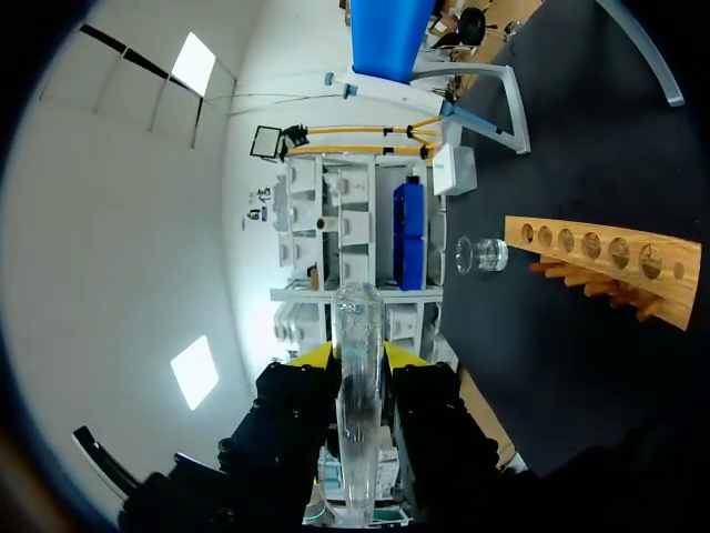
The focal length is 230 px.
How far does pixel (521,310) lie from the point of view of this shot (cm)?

30.8 cm.

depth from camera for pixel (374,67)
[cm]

20.3 cm.

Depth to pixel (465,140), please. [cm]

48.3 cm.

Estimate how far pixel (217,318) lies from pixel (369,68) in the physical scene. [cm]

277.4 cm.

